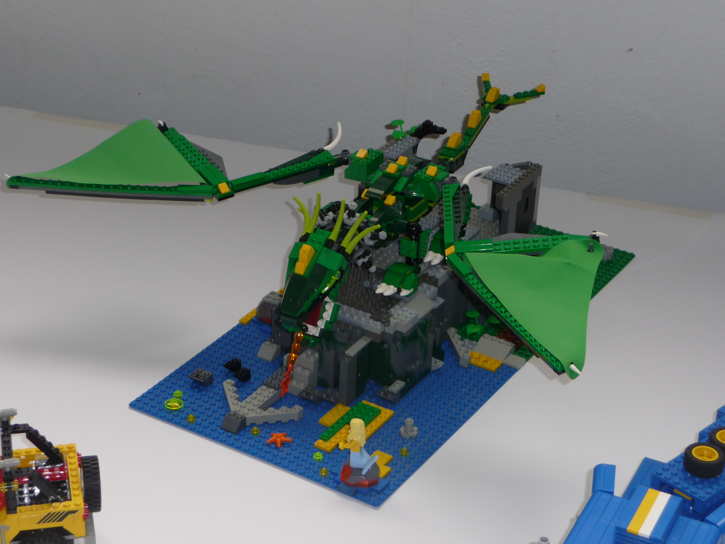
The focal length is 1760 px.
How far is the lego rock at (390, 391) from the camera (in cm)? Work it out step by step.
Edge pixels: (398, 379), (389, 401)
True span ~ 2.1 cm
Apparent span = sqrt((398 - 389)**2 + (401 - 379)**2) = 24 px
Distance = focal length * true span / apparent span = 1760 * 2.1 / 24 = 154.0 cm
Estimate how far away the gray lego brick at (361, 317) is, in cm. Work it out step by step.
Edge pixels: (339, 311), (384, 327)
True span ~ 4.2 cm
Apparent span = sqrt((384 - 339)**2 + (327 - 311)**2) = 48 px
Distance = focal length * true span / apparent span = 1760 * 4.2 / 48 = 154.0 cm
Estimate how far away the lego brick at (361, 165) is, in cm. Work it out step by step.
Edge pixels: (349, 159), (383, 159)
True span ~ 3.2 cm
Apparent span = 383 - 349 = 34 px
Distance = focal length * true span / apparent span = 1760 * 3.2 / 34 = 165.6 cm
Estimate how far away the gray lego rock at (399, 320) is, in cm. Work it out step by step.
Edge pixels: (384, 330), (418, 313)
True span ~ 3.3 cm
Apparent span = sqrt((418 - 384)**2 + (330 - 313)**2) = 38 px
Distance = focal length * true span / apparent span = 1760 * 3.3 / 38 = 152.8 cm
